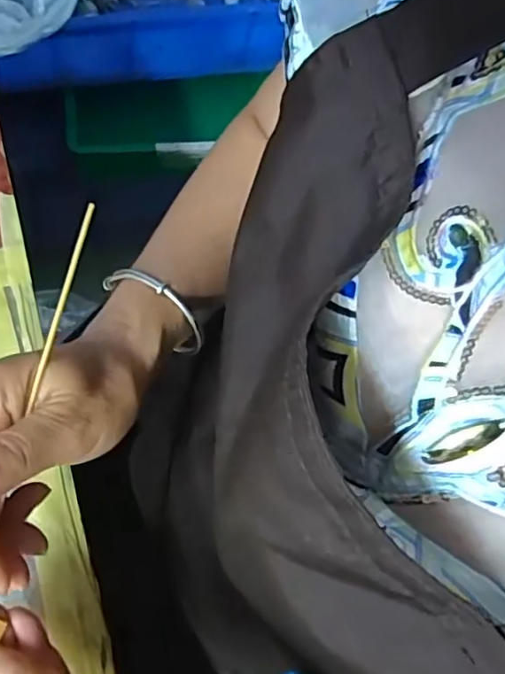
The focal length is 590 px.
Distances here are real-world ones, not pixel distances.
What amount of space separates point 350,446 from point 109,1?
39.66 inches

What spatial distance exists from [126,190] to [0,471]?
969mm

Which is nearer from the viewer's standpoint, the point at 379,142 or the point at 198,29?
the point at 379,142

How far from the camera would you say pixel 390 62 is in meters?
0.193

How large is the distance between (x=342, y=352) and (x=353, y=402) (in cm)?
1.8

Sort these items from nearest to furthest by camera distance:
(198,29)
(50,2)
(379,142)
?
(379,142) < (50,2) < (198,29)

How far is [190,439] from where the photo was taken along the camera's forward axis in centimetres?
36.0

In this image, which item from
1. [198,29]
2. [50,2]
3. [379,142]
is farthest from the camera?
[198,29]

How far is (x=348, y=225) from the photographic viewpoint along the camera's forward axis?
0.688 ft

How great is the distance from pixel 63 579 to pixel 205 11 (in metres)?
0.827

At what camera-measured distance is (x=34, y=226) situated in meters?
0.990

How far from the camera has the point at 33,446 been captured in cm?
19.6

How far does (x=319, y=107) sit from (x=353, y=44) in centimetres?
2.2

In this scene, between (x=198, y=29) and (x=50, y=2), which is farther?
(x=198, y=29)

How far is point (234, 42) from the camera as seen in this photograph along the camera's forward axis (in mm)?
912

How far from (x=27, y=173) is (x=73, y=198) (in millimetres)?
108

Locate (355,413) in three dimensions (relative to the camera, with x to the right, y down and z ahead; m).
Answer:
(0.031, 0.027, 0.220)

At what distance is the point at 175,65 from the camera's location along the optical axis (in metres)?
0.906

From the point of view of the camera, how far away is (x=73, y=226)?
103.8 centimetres

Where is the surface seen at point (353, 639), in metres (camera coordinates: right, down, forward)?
(0.027, 0.094, 0.195)

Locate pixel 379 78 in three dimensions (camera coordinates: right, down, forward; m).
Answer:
(0.035, -0.080, 0.196)

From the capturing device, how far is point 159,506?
1.237ft

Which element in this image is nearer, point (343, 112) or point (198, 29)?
point (343, 112)
